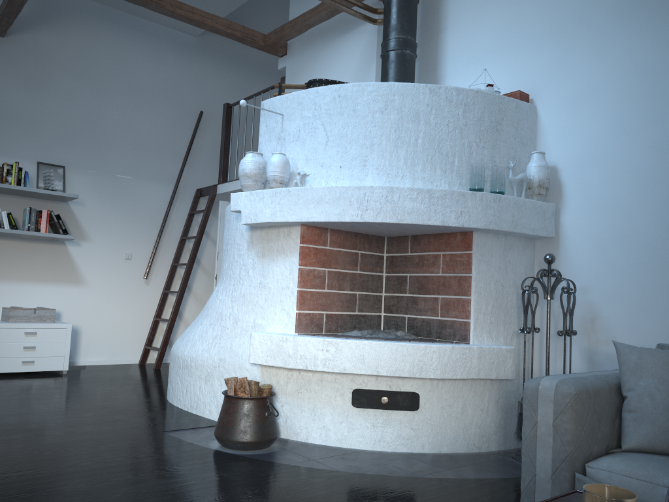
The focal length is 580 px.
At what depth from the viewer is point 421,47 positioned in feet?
16.3

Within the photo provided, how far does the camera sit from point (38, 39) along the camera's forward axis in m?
6.42

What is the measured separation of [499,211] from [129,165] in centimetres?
497

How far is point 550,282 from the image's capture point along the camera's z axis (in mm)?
3500

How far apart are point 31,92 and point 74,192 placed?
116cm

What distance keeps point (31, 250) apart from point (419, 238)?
451 cm

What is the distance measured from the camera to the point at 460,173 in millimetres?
3720

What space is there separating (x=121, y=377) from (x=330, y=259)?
3122mm

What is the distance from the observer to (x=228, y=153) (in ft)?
23.6

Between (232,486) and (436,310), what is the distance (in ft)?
5.80

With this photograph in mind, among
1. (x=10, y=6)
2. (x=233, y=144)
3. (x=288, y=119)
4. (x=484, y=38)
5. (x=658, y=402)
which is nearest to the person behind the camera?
(x=658, y=402)

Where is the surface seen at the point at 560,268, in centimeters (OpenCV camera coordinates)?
(148, 11, 380)

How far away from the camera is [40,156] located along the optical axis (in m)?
6.39

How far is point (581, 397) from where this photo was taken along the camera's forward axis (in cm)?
237

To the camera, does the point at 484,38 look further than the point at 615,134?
Yes

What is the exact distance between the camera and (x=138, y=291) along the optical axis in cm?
705

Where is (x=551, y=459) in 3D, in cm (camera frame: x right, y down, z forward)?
(89, 86, 237)

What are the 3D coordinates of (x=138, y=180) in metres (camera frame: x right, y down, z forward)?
(-2.39, -0.86, 7.09)

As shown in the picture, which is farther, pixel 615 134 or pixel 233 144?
pixel 233 144

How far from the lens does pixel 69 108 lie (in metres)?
6.60

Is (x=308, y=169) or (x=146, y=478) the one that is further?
(x=308, y=169)

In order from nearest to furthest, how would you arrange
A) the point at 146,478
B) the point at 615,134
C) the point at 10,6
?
1. the point at 146,478
2. the point at 615,134
3. the point at 10,6

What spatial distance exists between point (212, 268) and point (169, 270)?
64 cm
